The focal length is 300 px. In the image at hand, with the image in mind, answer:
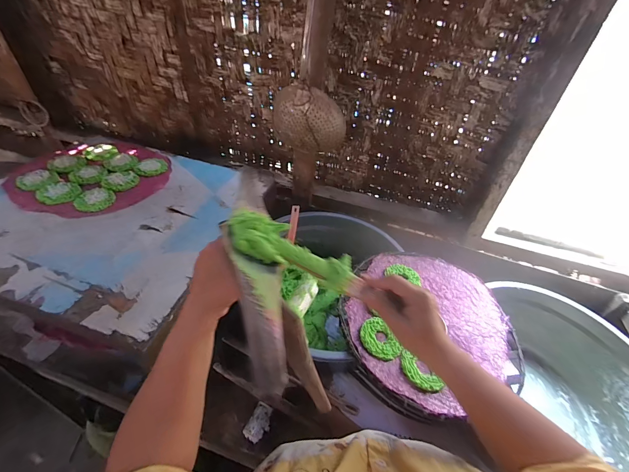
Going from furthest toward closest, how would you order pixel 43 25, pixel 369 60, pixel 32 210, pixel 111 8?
1. pixel 43 25
2. pixel 111 8
3. pixel 369 60
4. pixel 32 210

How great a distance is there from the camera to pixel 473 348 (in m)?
0.571

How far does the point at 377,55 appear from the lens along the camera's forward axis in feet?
2.466

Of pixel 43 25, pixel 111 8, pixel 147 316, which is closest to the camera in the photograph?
pixel 147 316

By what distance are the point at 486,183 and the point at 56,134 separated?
1.507 m

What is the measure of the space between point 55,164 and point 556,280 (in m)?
1.304

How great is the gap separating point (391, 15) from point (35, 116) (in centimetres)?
121.6

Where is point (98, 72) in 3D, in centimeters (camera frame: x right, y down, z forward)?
(-70.9, -53.4, 98.1)

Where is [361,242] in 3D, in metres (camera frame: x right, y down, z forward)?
(0.129, 0.017, 0.829)

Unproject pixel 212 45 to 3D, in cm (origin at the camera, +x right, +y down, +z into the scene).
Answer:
(-28.0, -52.3, 82.2)

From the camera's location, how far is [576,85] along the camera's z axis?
42.31 inches

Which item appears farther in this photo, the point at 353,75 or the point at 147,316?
the point at 353,75

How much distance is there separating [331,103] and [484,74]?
377 millimetres

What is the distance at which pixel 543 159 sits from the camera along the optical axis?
1.196m

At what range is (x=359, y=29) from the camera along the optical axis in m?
0.725

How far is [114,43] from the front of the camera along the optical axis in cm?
90.3

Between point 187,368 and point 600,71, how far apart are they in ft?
4.582

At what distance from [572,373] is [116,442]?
35.35 inches

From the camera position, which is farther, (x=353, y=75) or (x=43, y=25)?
(x=43, y=25)

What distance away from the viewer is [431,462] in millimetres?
306

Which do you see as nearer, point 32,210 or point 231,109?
point 32,210

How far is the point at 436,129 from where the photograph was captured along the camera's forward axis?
81.7cm

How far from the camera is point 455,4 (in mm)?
653
